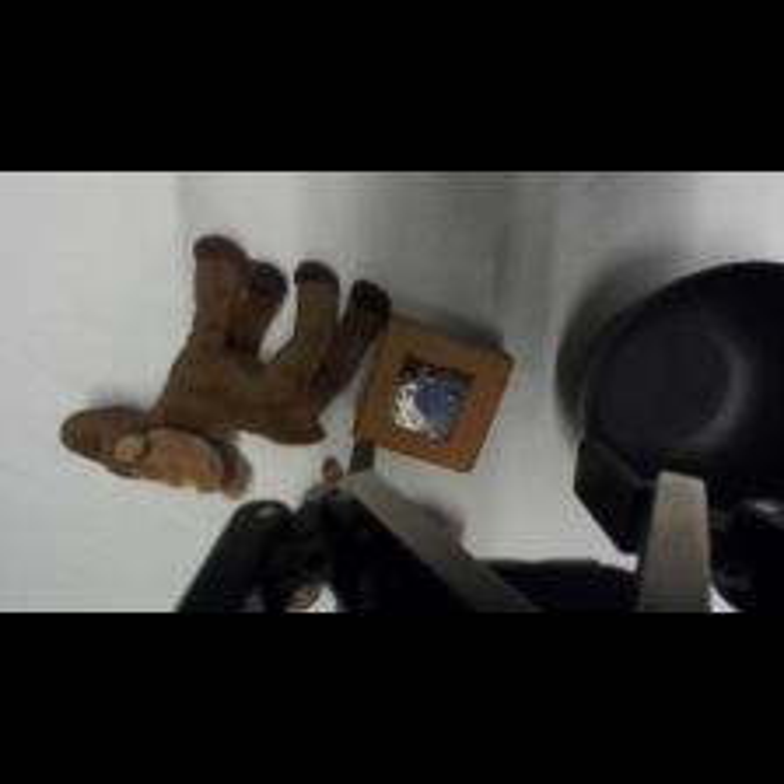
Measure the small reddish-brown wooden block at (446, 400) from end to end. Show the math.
True size: about 8.8 cm
Edges: (371, 375), (491, 415)
Size in the image = sqrt((491 - 371)^2 + (415 - 375)^2) = 126 px
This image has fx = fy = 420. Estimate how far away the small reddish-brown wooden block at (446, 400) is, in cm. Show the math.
Depth = focal length * true size / size in the image = 420 * 8.8 / 126 = 29.3 cm
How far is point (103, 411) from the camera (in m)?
0.31
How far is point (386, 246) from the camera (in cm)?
30.7
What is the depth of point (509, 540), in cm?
36.4
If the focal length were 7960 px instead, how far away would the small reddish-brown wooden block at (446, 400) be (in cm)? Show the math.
Depth = focal length * true size / size in the image = 7960 * 8.8 / 126 = 555.9 cm
